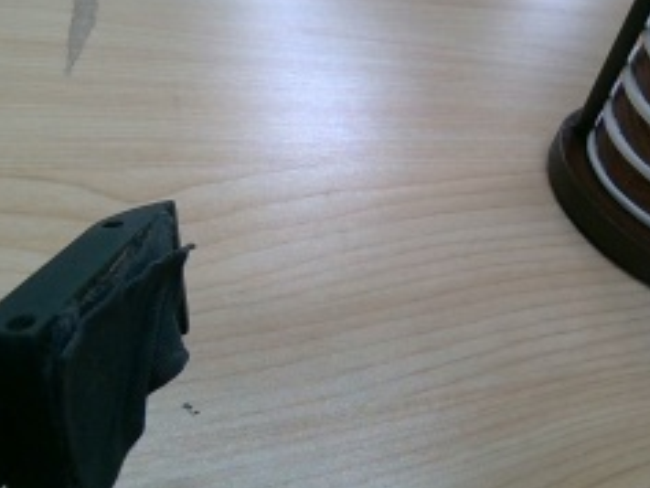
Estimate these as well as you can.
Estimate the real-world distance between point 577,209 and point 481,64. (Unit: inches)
4.1 inches
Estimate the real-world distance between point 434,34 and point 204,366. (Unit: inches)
8.3 inches
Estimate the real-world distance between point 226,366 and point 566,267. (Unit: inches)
4.3 inches
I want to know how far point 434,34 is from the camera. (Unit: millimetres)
285 millimetres
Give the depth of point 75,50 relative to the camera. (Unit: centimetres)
22.4 centimetres
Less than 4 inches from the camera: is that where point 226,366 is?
No
